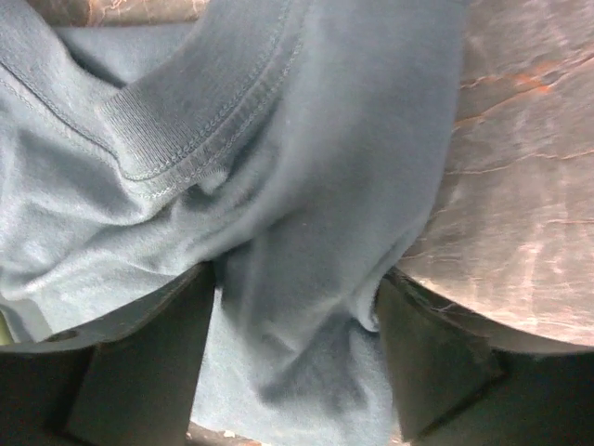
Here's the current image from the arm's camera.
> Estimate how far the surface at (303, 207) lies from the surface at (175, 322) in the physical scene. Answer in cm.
Straight line: 5.2 cm.
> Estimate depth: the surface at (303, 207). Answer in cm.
Approximately 11.9 cm.
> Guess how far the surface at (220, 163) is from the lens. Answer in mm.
Estimated at 117 mm.
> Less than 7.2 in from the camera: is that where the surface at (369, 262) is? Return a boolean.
true
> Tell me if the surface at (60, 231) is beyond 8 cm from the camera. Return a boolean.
true
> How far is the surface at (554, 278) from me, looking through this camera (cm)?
Its depth is about 13.1 cm.
